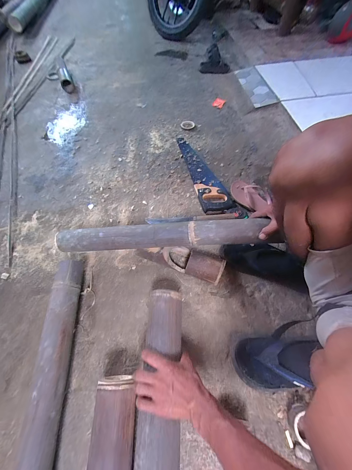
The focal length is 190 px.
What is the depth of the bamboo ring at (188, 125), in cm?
98.0
